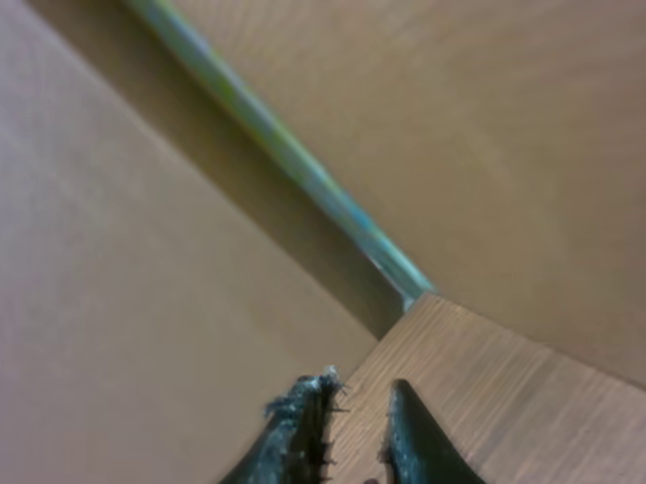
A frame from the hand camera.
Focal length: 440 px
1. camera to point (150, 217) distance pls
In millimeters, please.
Approx. 350 mm
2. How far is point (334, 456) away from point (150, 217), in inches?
Approx. 9.6 in
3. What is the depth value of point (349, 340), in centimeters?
Approx. 41.4 cm
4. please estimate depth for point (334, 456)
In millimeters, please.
Approx. 364 mm
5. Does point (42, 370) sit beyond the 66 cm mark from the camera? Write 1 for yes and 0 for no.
0
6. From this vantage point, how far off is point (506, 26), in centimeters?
Approx. 10.0 cm
